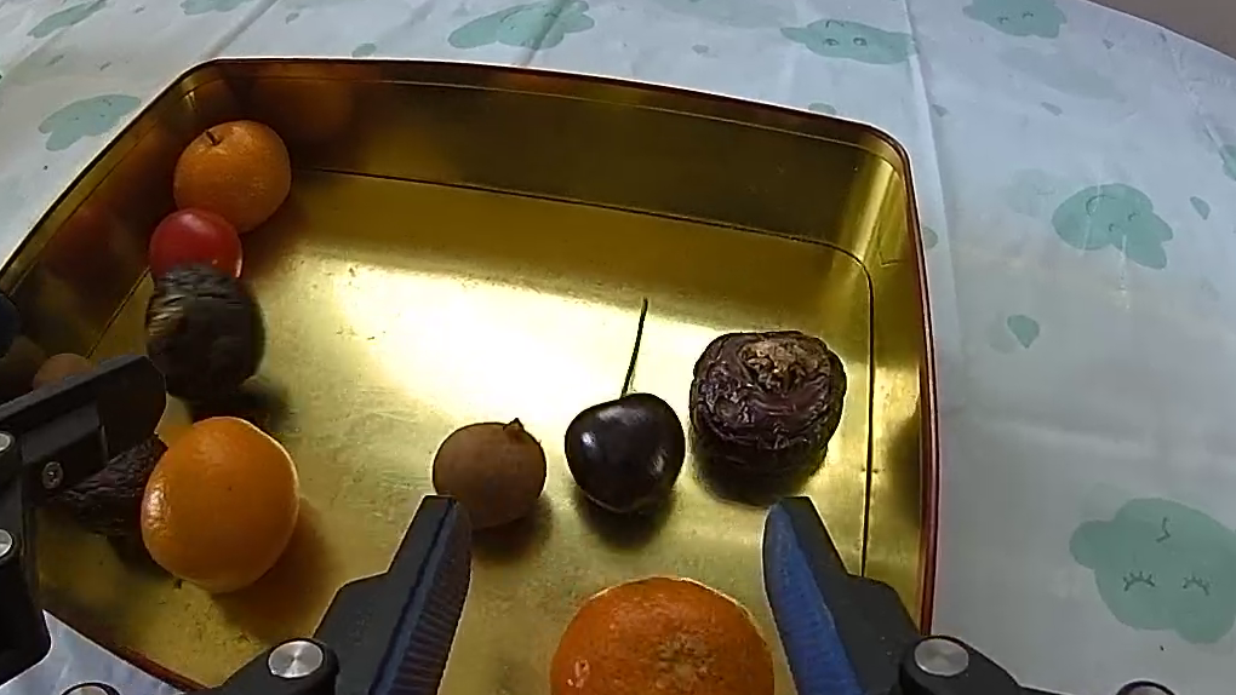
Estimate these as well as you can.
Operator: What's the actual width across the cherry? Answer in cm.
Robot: 2.6
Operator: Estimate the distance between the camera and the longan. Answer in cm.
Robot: 15.8
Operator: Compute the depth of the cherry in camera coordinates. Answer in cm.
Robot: 16.2
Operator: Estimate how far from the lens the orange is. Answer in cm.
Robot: 11.8
